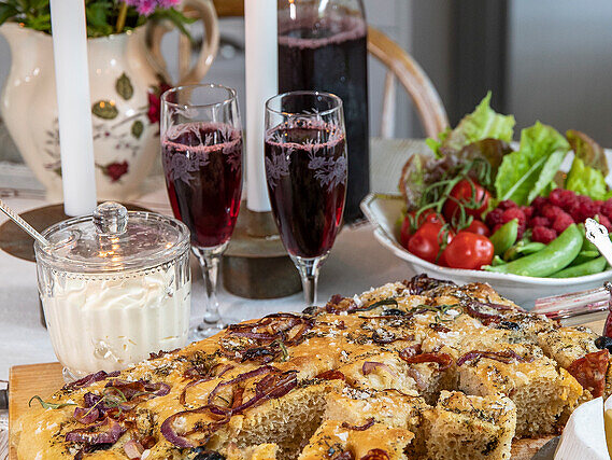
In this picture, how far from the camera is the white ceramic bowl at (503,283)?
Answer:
Approximately 138.9 centimetres.
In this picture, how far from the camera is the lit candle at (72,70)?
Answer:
Approximately 136.2 centimetres.
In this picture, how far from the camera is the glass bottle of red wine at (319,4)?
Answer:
Approximately 151.9 centimetres.
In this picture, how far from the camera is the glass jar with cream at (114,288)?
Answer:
Approximately 128.2 centimetres.
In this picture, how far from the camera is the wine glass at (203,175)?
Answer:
Approximately 135.2 centimetres.
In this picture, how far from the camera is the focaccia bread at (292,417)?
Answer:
Approximately 116.9 centimetres.
